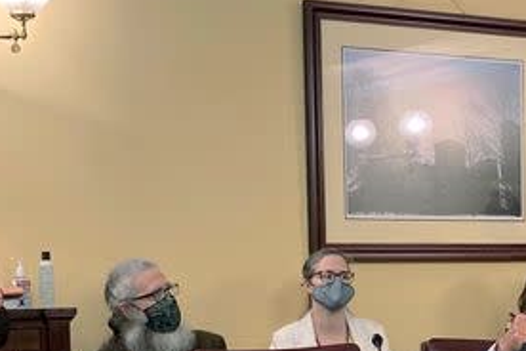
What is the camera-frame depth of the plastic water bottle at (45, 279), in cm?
504.7
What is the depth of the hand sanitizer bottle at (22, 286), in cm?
499.2
